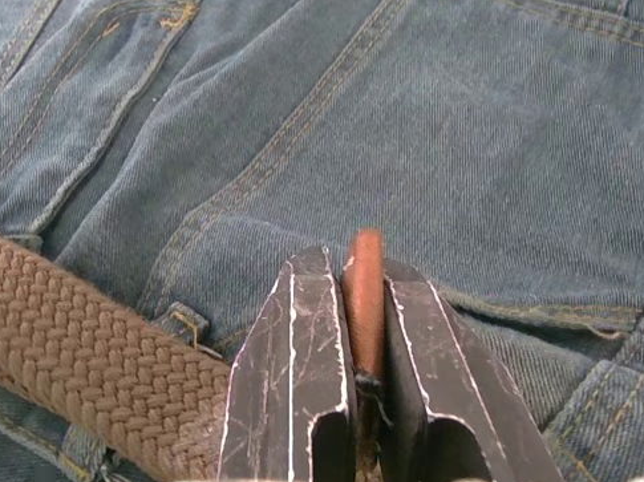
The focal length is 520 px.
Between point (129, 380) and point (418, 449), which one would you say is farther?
point (129, 380)

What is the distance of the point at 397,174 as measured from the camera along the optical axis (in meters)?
0.187

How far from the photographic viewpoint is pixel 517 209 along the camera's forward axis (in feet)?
0.581

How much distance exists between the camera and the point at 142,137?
194mm

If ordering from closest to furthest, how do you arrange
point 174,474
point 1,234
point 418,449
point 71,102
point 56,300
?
point 418,449, point 174,474, point 56,300, point 1,234, point 71,102

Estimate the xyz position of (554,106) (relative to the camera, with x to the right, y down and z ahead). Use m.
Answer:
(0.087, -0.050, 0.193)

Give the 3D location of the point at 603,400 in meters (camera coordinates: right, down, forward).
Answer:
(0.073, 0.041, 0.138)

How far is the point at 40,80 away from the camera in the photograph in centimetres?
21.6

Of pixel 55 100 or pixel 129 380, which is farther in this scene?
pixel 55 100

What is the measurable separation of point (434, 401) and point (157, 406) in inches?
3.46

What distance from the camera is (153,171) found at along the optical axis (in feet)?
0.615

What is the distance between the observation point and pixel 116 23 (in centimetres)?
22.9

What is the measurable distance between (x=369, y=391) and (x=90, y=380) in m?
0.089

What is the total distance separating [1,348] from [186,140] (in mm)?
95

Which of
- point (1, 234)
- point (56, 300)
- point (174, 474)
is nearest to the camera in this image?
point (174, 474)

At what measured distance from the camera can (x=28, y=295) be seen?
0.142m

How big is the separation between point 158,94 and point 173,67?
0.016 meters

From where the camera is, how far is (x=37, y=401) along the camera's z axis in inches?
5.51

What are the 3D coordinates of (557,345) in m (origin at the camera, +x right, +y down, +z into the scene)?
(0.066, 0.029, 0.150)

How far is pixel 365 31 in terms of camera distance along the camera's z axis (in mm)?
217

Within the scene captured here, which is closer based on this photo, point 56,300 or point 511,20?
point 56,300

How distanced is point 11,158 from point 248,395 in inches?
7.21
